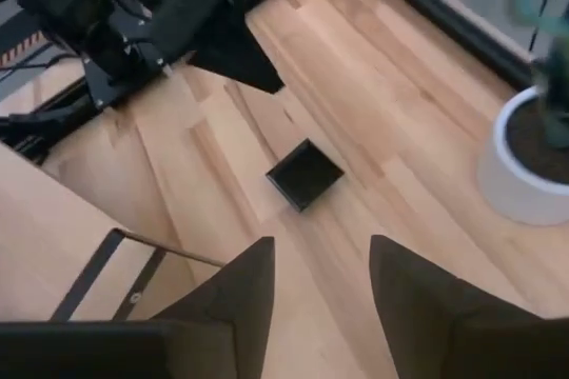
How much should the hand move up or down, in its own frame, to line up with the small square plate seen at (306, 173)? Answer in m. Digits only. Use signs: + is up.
-0.052
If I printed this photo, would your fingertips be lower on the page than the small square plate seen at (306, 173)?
yes
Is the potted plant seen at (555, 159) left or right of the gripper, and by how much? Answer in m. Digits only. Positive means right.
0.180
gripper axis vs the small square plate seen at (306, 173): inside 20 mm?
no
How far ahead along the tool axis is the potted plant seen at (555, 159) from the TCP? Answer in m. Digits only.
0.142
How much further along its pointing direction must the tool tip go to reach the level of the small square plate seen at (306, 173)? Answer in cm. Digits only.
25.0
